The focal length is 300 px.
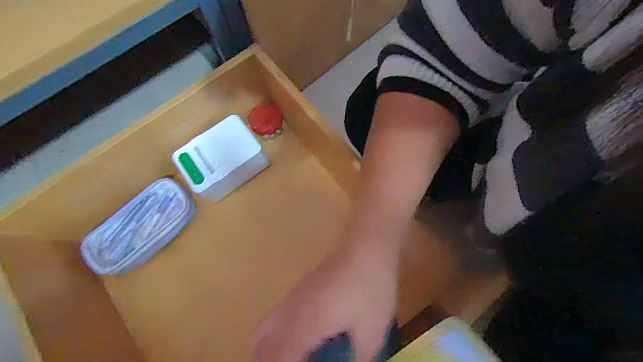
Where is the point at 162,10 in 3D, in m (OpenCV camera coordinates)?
(-0.223, -0.239, 0.422)

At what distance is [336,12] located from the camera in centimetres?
66.4

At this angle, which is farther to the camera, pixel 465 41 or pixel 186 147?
pixel 186 147

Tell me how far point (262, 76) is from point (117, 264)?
461 mm

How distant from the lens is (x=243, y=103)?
2.077 ft

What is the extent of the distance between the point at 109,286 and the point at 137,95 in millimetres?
471

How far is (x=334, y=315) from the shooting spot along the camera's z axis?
0.235 m

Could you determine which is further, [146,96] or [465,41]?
[146,96]

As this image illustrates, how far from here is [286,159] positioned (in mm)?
692

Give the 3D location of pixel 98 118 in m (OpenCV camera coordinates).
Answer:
(-0.557, -0.155, 0.751)

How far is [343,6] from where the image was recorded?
661 mm

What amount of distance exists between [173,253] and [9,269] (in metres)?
0.245

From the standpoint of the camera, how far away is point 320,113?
0.504 meters

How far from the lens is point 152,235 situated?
589mm

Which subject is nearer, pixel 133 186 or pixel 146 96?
pixel 133 186

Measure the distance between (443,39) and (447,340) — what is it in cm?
23.5

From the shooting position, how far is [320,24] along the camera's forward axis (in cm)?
66.5

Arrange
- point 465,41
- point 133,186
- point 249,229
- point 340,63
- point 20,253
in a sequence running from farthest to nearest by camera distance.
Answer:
point 340,63 → point 249,229 → point 133,186 → point 20,253 → point 465,41

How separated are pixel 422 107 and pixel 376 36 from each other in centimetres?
60.9

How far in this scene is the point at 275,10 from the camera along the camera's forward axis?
1.814ft

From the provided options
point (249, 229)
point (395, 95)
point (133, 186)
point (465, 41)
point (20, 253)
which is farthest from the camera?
point (249, 229)

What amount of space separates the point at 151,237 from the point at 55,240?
0.146m

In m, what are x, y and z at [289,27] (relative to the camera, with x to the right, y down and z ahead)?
(-0.066, -0.312, 0.612)
